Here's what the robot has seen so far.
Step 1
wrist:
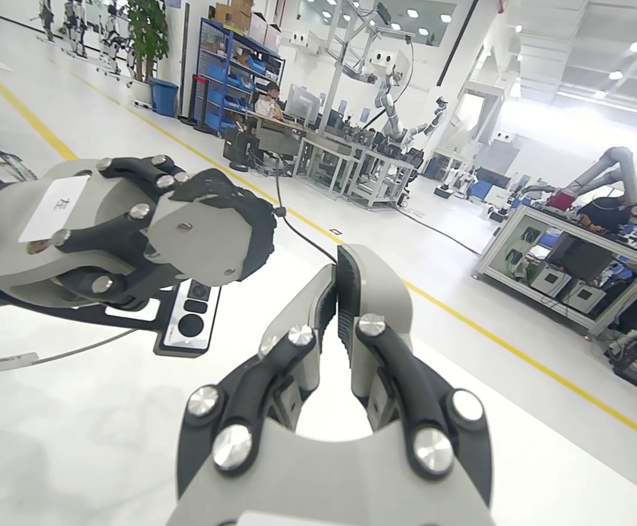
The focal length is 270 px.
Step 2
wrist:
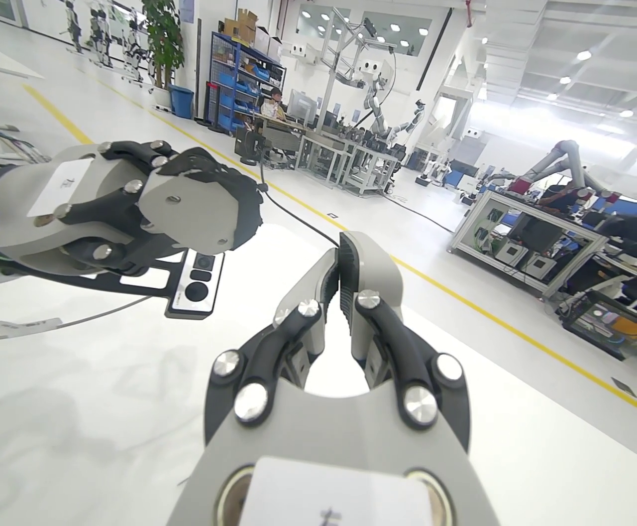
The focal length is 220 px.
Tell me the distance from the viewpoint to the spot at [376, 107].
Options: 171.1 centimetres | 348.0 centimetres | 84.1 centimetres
348.0 centimetres
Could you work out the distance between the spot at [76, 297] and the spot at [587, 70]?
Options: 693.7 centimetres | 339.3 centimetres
693.7 centimetres
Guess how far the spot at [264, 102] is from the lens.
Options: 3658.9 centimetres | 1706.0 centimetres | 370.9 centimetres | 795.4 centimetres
370.9 centimetres
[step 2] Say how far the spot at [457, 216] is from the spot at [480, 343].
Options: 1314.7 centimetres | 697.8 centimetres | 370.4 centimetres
370.4 centimetres
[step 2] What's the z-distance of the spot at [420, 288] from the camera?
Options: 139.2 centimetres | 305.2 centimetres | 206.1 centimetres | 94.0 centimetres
206.1 centimetres
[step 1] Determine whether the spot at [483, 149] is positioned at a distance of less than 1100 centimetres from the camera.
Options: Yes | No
Yes
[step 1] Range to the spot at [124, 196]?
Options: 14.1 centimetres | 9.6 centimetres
14.1 centimetres
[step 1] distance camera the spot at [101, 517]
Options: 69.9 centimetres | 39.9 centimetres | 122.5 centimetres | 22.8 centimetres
22.8 centimetres
